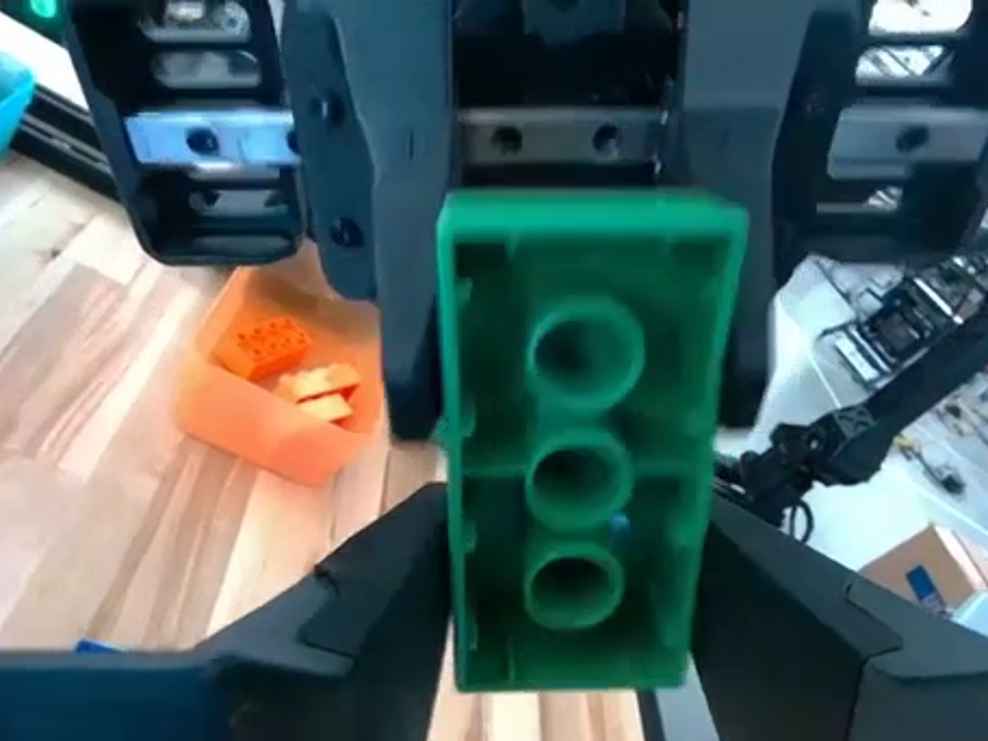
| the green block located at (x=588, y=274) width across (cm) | 3 |
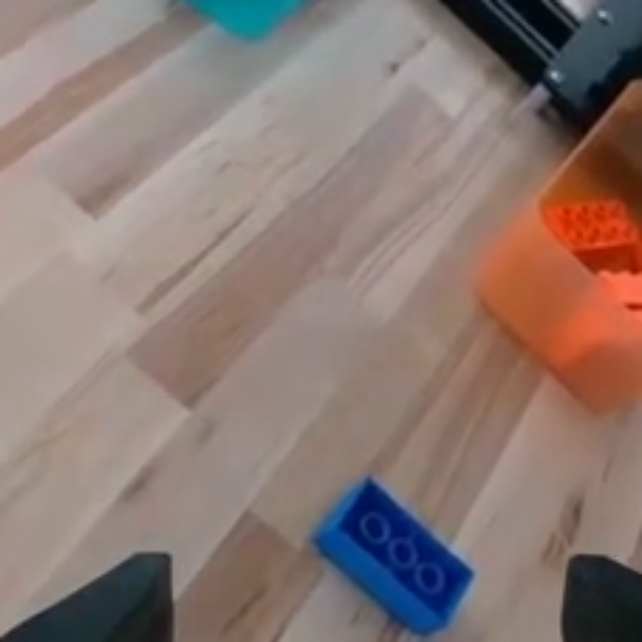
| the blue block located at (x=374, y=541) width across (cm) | 4 |
